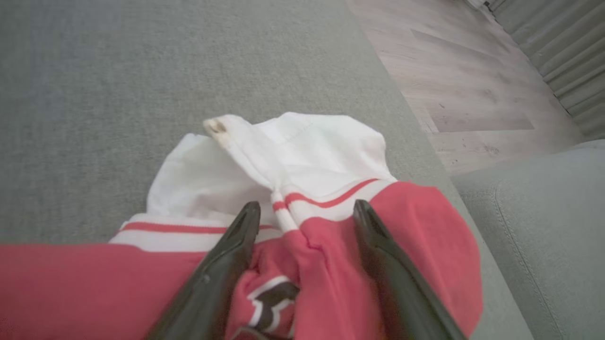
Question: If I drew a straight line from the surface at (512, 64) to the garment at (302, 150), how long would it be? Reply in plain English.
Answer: Between the surface at (512, 64) and the garment at (302, 150), the distance is 2.84 m.

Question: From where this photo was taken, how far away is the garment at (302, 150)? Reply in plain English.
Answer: The garment at (302, 150) lies at roughly 0.16 m from the camera.

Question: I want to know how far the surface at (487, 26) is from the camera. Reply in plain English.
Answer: The estimated depth of the surface at (487, 26) from the camera is 2.19 m.

